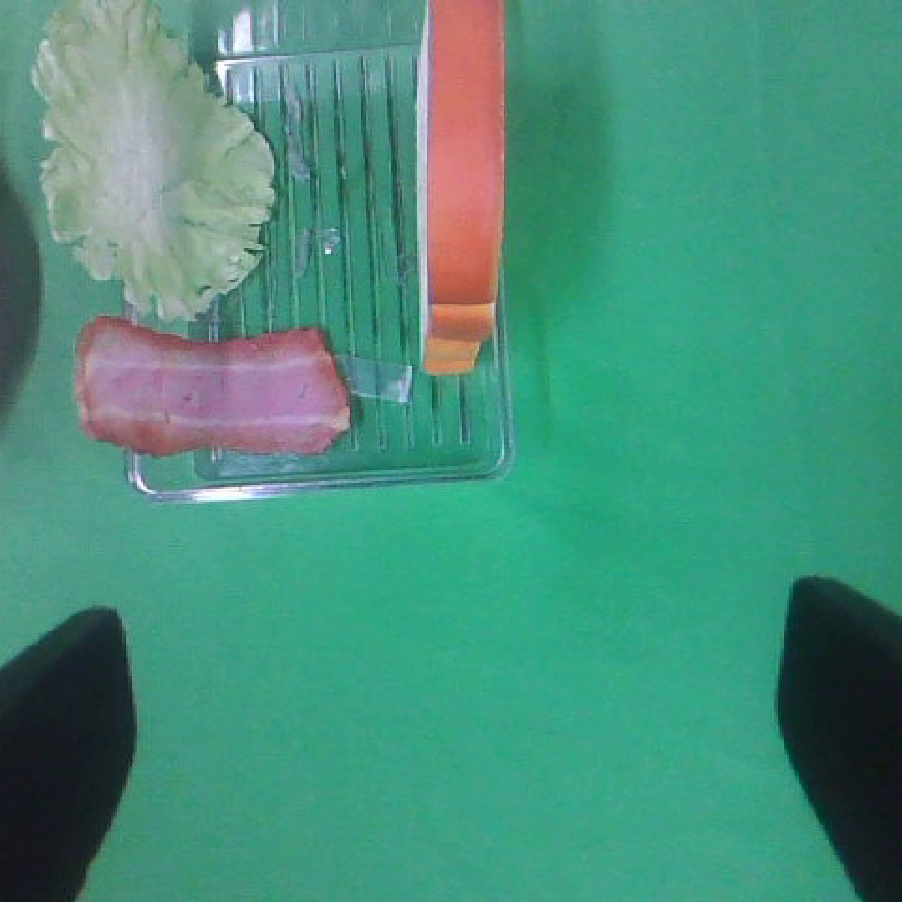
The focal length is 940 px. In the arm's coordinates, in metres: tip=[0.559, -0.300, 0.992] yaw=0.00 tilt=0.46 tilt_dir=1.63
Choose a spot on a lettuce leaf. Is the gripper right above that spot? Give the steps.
Lettuce leaf: pixel (160, 170)
Going straight down, the gripper lands at: (440, 556)
Gap right in the picture: about -0.105 m
Gap up in the picture: about 0.142 m
Picture right, in the arm's axes = (cos(yaw), sin(yaw)) = (cos(0.00), sin(0.00)) = (1.000, 0.000)
Picture up, in the arm's axes = (-sin(yaw), cos(yaw)) = (0.000, 1.000)
Move = gap right * picture right + gap up * picture up = -0.105 * (1.000, 0.000) + 0.142 * (0.000, 1.000) = (-0.105, 0.142) m
New position = tip + move = (0.559, -0.300) + (-0.105, 0.142) = (0.454, -0.158) m
Distance to move = sqrt((-0.105)^2 + 0.142^2) = 0.177 m
Lined up (within 0.02 m)? 0.177 >= 0.02, so no
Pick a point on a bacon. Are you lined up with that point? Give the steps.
Bacon: pixel (156, 393)
Going straight down, the gripper lands at: (440, 556)
Gap right in the picture: about -0.102 m
Gap up in the picture: about 0.059 m
Picture right, in the arm's axes = (cos(yaw), sin(yaw)) = (cos(0.00), sin(0.00)) = (1.000, 0.000)
Picture up, in the arm's axes = (-sin(yaw), cos(yaw)) = (0.000, 1.000)
Move = gap right * picture right + gap up * picture up = -0.102 * (1.000, 0.000) + 0.059 * (0.000, 1.000) = (-0.102, 0.059) m
New position = tip + move = (0.559, -0.300) + (-0.102, 0.059) = (0.457, -0.241) m
Distance to move = sqrt((-0.102)^2 + 0.059^2) = 0.118 m
Lined up (within 0.02 m)? 0.118 >= 0.02, so no
